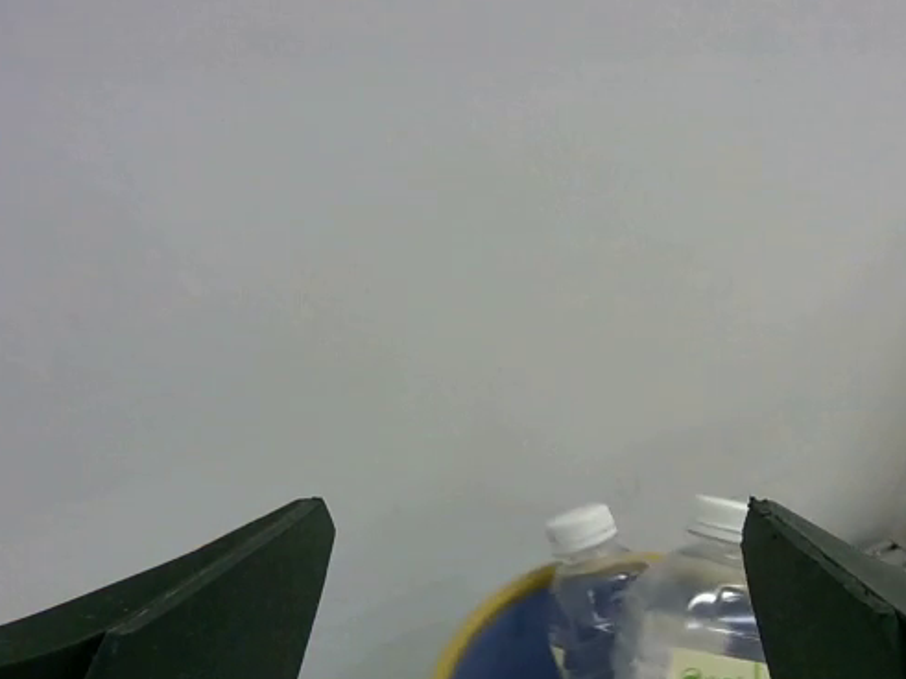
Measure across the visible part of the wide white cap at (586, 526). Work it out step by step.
True span ≈ 4.1 cm
Endpoints: (548, 540), (613, 518)
Apparent span = sqrt((613 - 548)^2 + (540 - 518)^2) = 69 px
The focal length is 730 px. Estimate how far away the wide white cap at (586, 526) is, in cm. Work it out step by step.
Distance = focal length * true span / apparent span = 730 * 4.1 / 69 = 43.4 cm
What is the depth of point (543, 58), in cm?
41.6
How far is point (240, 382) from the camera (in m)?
0.418
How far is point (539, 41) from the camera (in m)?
0.410
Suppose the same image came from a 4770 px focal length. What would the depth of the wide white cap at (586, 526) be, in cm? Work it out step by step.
Distance = focal length * true span / apparent span = 4770 * 4.1 / 69 = 283.4 cm
